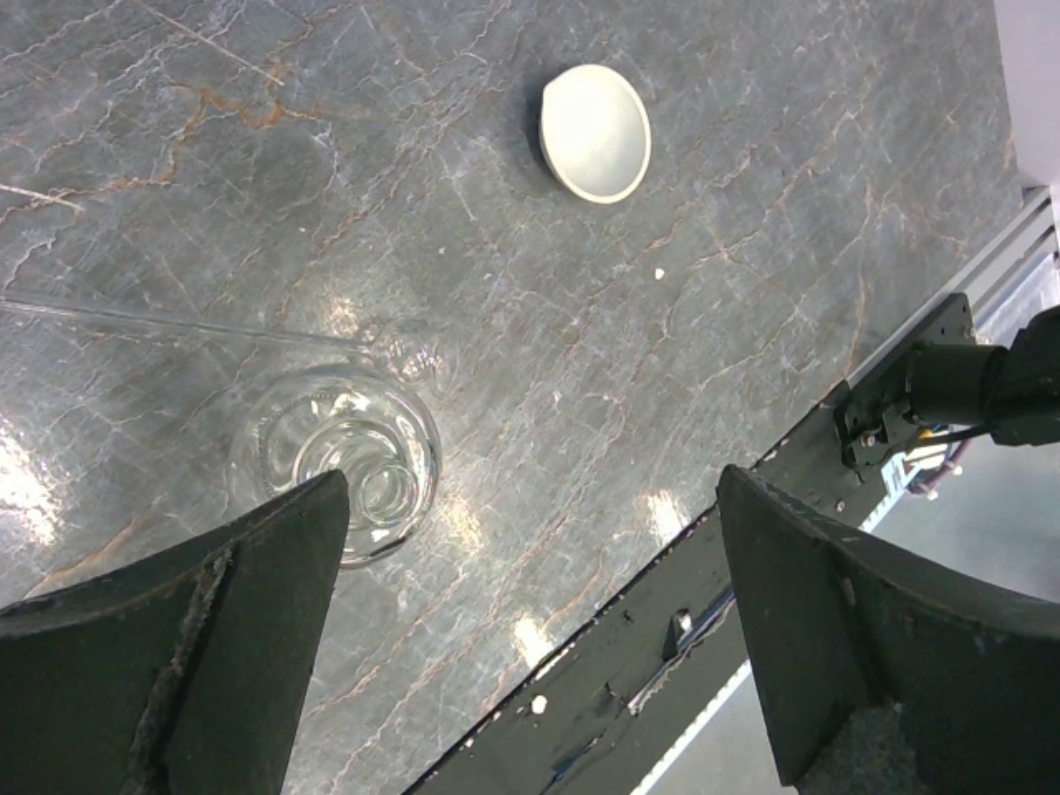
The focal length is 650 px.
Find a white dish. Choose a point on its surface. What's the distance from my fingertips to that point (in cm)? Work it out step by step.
Where the fingertips would meet: at (532, 481), depth ≈ 14.9 cm
White dish: at (593, 120), depth ≈ 32.3 cm
Forward = object depth − fingertip depth = 32.3 − 14.9 = 17.4 cm
Right of the fingertips ≈ 2.9 cm
Down from the fingertips ≈ -15.8 cm
Straight-line distance = √(forward² + right² + down²) = √(17.4² + 2.9² + (-15.8)²) = 23.7 cm
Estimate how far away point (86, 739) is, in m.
0.065
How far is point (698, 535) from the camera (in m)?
0.411
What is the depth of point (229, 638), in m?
0.092
